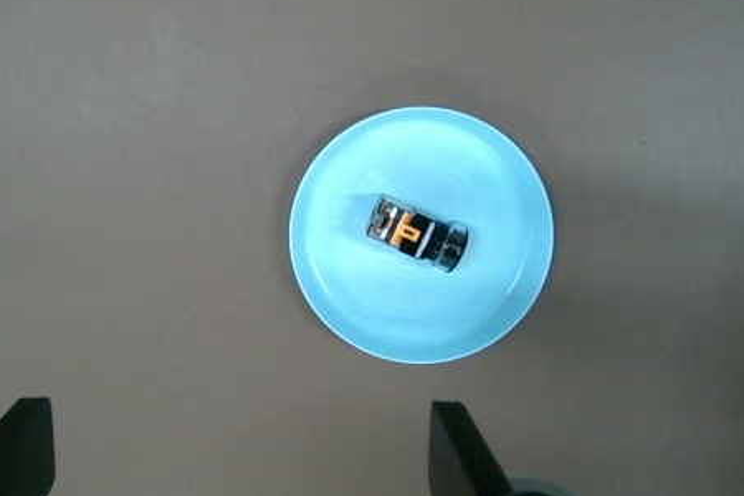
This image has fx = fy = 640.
1. What is the remaining forward travel for the fingers to reach the light blue plate seen at 349,285?
A) 2356 millimeters B) 1206 millimeters C) 617 millimeters D) 316 millimeters
D
2. Which side would I find the light blue plate seen at 349,285 on relative to my fingers, left or right?
A) right B) left
A
3. Does reaching the orange switch seen at 419,235 mean moving the hand left or right?
A) right B) left
A
4. how much further does the gripper need to advance to be level with the orange switch seen at 419,235
A) 276 millimeters B) 131 millimeters
A
